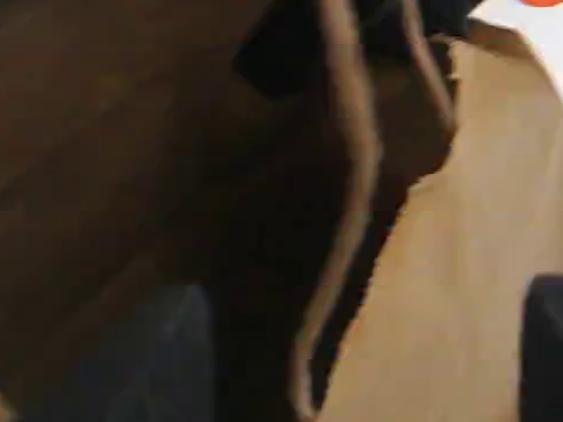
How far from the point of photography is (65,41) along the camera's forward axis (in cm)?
35.7

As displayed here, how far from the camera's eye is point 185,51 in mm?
384

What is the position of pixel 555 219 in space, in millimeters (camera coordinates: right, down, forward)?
(77, 3, 294)

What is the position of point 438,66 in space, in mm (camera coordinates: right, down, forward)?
(40, -36, 260)

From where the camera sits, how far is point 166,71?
386mm

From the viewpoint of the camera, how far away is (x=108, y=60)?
0.37 metres

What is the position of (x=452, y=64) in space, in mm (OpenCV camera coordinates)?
(43, -37, 257)

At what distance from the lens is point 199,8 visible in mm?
376

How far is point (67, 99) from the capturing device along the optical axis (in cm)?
36.9

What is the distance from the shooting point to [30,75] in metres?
0.35

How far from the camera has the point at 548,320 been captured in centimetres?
10.5

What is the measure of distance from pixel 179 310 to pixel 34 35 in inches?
10.10

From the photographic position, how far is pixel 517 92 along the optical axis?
279mm

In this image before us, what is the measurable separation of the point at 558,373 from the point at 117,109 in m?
0.30
